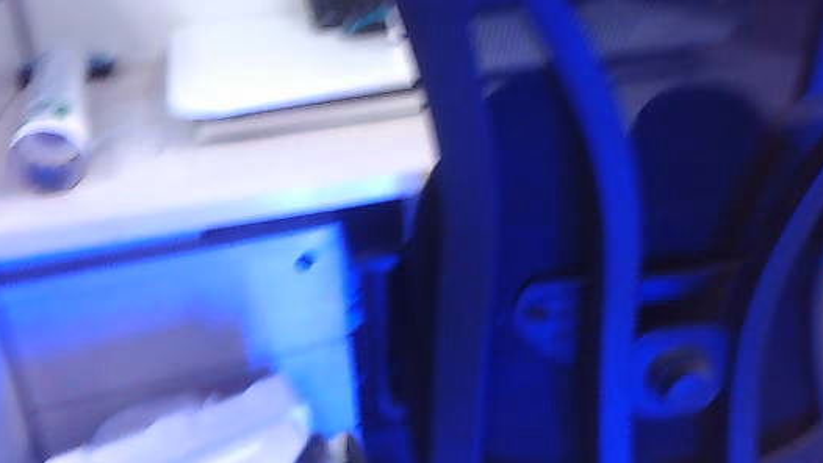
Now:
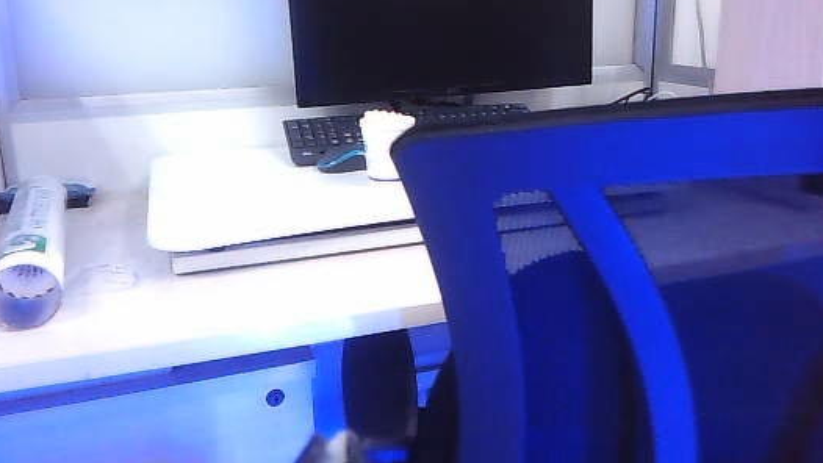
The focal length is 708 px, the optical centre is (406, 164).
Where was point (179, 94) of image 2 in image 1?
out of view
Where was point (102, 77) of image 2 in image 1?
out of view
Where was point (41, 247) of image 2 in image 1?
[62, 115]
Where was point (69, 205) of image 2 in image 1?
[90, 77]
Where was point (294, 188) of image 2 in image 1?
[317, 54]
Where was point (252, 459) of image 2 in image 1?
[287, 318]
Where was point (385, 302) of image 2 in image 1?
[413, 166]
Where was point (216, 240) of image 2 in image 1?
[239, 105]
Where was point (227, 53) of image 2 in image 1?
out of view
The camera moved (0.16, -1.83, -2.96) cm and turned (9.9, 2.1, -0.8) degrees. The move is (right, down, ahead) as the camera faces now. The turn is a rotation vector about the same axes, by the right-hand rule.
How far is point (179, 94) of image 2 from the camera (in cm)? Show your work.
Match in image 1: out of view, so can't triangulate
Depth by eye ≈ 126.8 cm
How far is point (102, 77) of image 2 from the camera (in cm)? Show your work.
Match in image 1: out of view, so can't triangulate
Depth by eye ≈ 124.6 cm
